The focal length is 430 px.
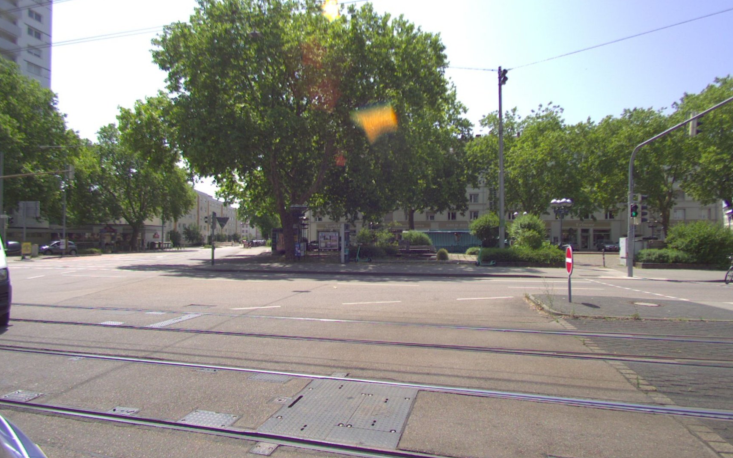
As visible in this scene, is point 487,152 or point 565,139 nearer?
point 565,139

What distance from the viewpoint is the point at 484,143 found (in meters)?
52.6

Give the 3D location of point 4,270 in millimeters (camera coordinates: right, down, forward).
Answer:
(-6295, 697, 7264)

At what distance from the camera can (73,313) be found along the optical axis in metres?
8.29

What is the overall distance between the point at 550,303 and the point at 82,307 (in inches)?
395

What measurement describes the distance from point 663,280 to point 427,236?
2747 centimetres

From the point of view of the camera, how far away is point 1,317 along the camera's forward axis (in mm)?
7278

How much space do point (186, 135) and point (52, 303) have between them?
1602 centimetres

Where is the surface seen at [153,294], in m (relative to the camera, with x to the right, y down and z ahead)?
(-5.81, 1.73, 11.52)

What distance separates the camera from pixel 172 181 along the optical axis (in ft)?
219

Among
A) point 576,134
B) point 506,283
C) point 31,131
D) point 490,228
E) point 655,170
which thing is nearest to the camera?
point 506,283

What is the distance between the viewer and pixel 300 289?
1316 cm

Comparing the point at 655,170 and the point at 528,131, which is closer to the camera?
the point at 655,170

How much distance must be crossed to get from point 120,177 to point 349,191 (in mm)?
43642

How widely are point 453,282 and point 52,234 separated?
73255 millimetres

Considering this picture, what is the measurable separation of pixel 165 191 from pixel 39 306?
58.5 metres

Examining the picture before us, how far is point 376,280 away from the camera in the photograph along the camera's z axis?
1695 cm

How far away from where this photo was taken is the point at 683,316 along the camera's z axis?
785cm

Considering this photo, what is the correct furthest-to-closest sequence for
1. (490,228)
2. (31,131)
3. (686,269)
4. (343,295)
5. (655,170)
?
(655,170)
(31,131)
(490,228)
(686,269)
(343,295)

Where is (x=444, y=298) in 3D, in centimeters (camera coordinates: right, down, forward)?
(195, 170, 1074)

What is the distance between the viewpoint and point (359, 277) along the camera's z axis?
61.4 feet

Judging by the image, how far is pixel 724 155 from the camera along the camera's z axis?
4358 centimetres

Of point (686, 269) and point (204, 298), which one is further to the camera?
point (686, 269)
